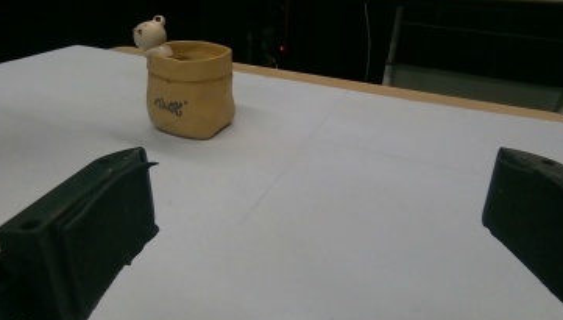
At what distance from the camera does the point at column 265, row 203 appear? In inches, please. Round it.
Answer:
roughly 10 in
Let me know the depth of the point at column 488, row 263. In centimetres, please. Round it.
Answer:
roughly 20 cm
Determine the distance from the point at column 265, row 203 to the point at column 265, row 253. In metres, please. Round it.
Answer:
roughly 0.05 m
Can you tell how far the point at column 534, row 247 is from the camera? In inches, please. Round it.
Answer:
roughly 3 in
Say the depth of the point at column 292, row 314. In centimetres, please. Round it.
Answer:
roughly 17 cm
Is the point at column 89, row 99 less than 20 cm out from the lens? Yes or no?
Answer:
no
